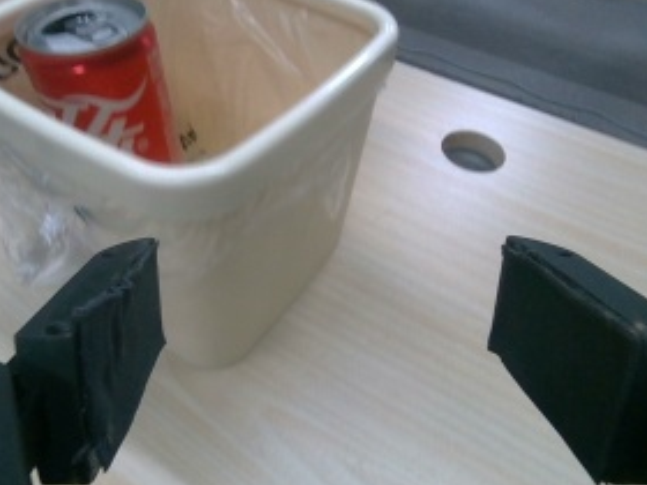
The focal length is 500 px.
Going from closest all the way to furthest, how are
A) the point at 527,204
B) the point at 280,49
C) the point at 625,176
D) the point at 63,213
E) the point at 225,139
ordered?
1. the point at 63,213
2. the point at 280,49
3. the point at 225,139
4. the point at 527,204
5. the point at 625,176

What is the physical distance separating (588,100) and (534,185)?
55.05 inches

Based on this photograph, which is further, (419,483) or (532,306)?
(419,483)

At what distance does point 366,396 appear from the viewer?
0.893ft

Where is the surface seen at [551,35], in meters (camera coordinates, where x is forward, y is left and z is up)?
(1.785, -0.782, 0.717)

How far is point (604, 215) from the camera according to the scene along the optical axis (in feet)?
1.224

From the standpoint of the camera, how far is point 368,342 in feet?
0.957

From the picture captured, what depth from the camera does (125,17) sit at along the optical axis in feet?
0.653

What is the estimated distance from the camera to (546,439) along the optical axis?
0.269 meters

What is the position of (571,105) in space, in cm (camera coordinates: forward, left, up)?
(154.7, -73.4, 41.0)

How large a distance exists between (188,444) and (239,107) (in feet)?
0.666

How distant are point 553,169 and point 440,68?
4.347 feet

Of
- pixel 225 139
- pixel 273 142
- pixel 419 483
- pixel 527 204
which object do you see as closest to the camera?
pixel 273 142

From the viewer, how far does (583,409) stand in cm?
7.6

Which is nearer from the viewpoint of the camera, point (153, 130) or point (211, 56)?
point (153, 130)

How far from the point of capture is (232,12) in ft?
0.912

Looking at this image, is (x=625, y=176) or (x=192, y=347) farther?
(x=625, y=176)

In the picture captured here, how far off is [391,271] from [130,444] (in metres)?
0.179

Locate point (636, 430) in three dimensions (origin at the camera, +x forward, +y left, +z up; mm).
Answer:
(71, -41, -25)

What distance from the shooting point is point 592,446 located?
7.5 centimetres

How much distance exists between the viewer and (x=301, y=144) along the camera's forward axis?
179 millimetres

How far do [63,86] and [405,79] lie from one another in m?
0.331

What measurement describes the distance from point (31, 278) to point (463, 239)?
26.0cm
